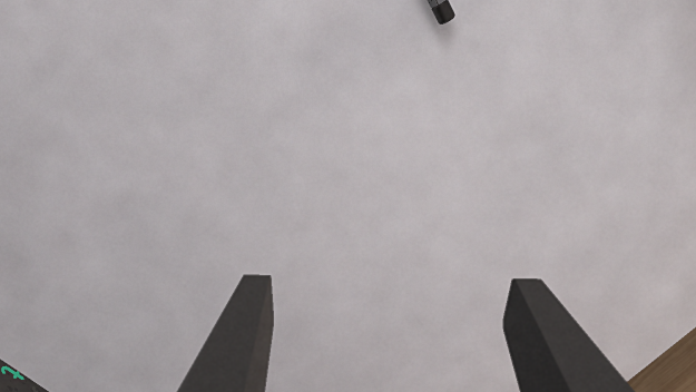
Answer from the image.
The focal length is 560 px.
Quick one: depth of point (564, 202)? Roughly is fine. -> I'd estimate 39 cm.
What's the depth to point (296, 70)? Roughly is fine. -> 33 cm from the camera.
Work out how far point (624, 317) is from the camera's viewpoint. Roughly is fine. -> Depth: 43 cm.
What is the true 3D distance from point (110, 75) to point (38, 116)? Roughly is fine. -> My estimate is 5 cm.
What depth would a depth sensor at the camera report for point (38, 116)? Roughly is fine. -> Roughly 32 cm.
